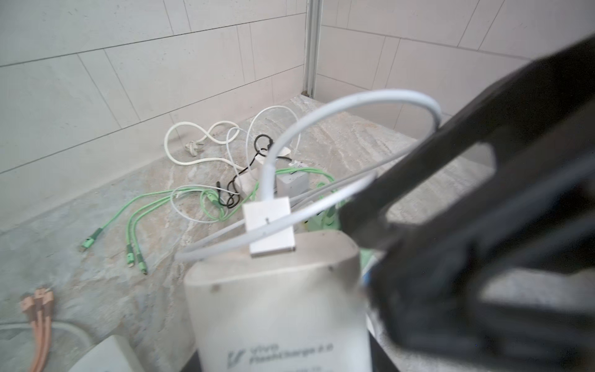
Input: I'd like the distance from the camera to point column 384, row 358. Use m. Round it. Digits only.
Output: 0.06
Input: Which object has the greater depth, point column 242, row 37 or point column 153, row 33?
Output: point column 242, row 37
Input: how far is it point column 351, row 12 to point column 206, row 209
Use m. Round it. Digits only.
Output: 0.60
